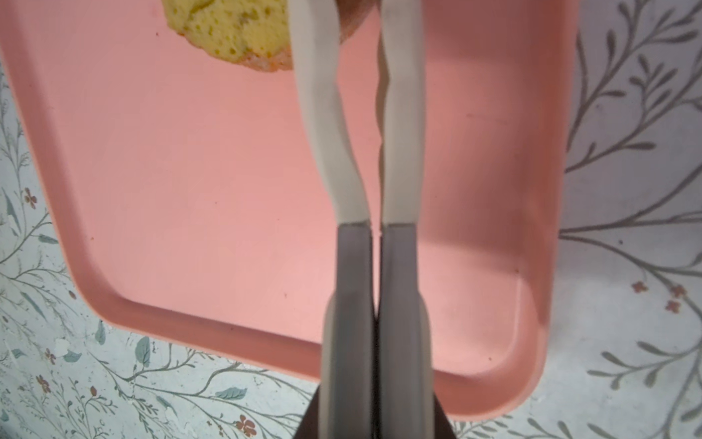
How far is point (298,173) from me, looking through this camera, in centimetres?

I'd say 14.3 cm.

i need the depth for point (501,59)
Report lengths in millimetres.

It's roughly 98 mm from the lens.

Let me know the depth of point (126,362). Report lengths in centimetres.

The camera is 25.6 cm from point (126,362).

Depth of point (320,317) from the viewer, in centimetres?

Its depth is about 16.0 cm.

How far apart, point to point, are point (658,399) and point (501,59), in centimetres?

12.0 cm or so.

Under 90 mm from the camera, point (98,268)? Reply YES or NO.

NO

